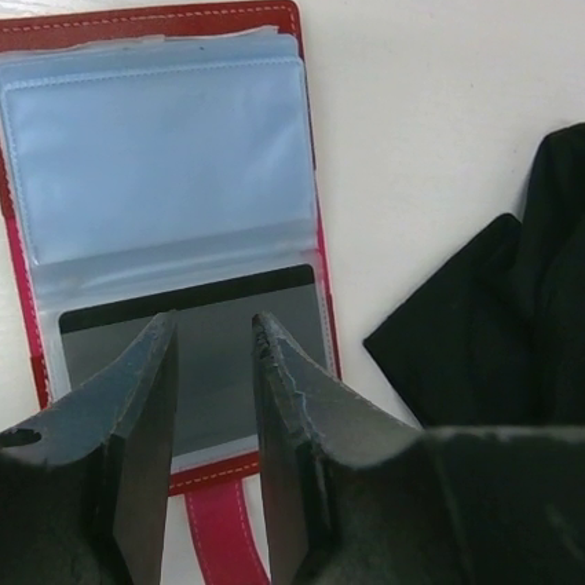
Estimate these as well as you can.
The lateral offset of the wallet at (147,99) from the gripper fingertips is 2.0 cm left.
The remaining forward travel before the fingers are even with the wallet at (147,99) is 7.0 cm.
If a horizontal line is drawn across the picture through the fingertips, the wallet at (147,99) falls above it.
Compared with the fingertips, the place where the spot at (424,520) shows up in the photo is lower.
